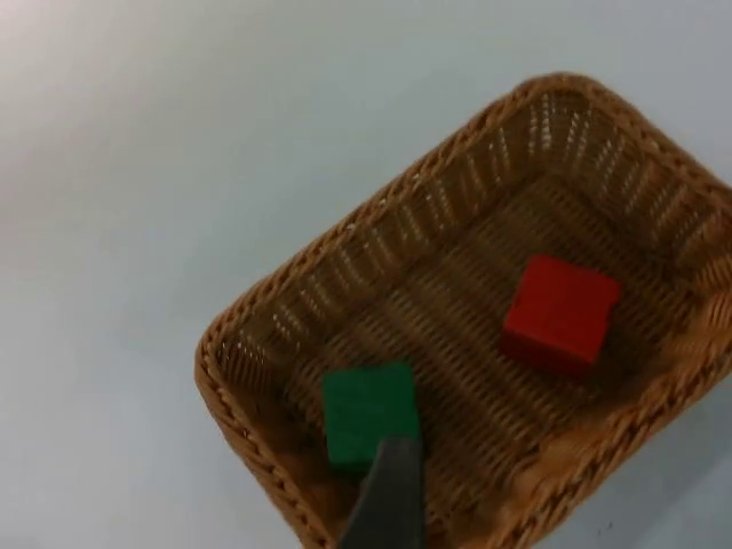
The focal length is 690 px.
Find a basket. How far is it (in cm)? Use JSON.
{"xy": [378, 219], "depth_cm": 40.3}
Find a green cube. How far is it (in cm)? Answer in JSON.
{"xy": [368, 414], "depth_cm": 36.0}
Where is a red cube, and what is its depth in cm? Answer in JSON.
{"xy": [561, 312], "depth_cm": 36.9}
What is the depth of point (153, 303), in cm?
46.9
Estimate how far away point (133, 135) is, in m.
0.52
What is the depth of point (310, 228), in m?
0.47
